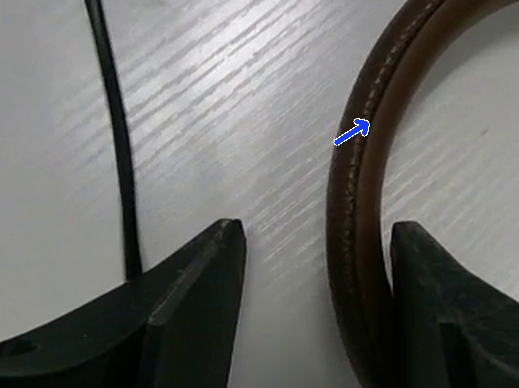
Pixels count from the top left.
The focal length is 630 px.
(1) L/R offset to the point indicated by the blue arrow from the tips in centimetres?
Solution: 1.2 cm to the right
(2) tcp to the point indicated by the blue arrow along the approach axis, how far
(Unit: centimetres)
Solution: 0.7 cm
